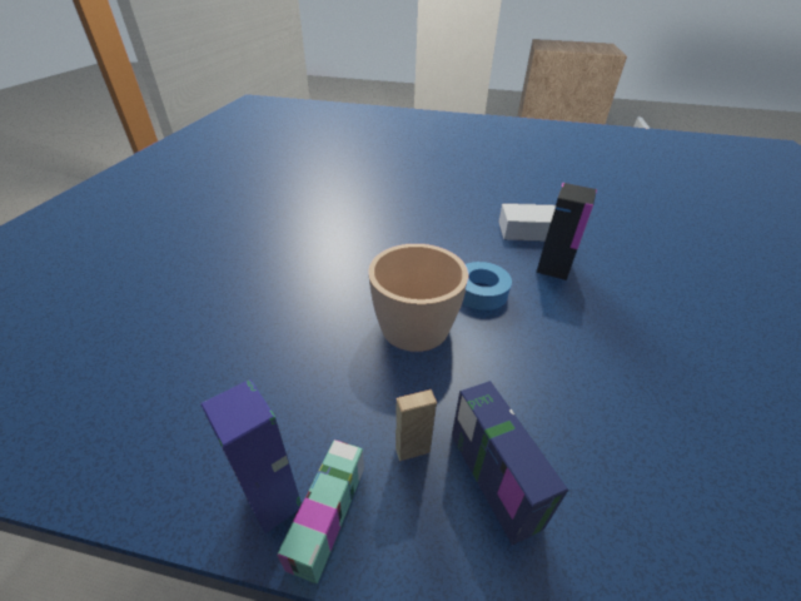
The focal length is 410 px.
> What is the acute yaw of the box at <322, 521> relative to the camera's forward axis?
17°
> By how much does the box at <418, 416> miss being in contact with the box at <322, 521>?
2.5 cm
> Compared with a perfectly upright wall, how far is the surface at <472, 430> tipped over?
0°
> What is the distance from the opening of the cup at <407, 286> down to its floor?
6.3 cm
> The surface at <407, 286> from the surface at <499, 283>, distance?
9.5 cm
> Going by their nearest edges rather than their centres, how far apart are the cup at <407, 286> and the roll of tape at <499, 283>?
2.3 cm
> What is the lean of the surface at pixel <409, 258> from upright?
4°
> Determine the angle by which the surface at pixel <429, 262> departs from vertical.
4°
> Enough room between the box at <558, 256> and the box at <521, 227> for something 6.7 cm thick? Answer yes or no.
no
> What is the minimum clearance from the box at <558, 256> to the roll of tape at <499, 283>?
4.8 cm
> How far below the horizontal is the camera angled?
40°
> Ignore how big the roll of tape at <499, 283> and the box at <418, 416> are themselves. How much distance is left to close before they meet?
15.8 cm
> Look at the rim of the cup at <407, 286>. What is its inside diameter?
7.6 cm
